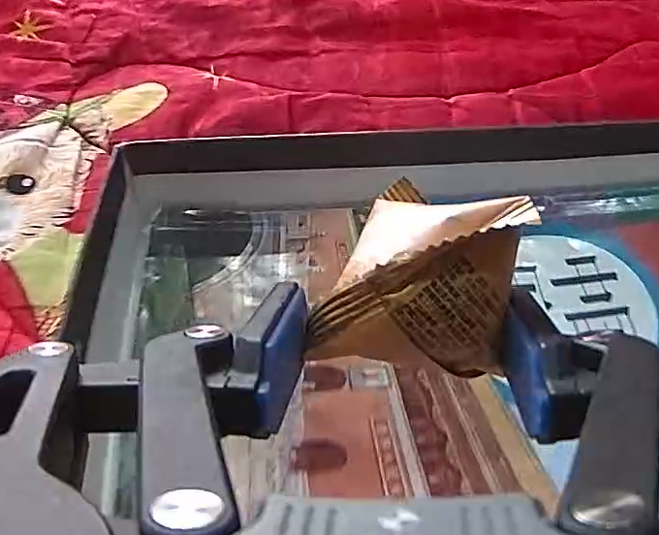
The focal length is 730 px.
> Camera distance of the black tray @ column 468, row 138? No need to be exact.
Around 0.26 metres
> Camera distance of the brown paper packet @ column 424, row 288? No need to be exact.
Around 0.13 metres
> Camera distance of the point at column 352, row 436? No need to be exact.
Around 0.21 metres
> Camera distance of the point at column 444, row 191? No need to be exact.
Around 0.27 metres
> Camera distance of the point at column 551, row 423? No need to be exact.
Around 0.10 metres
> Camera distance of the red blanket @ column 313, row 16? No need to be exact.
Around 0.39 metres
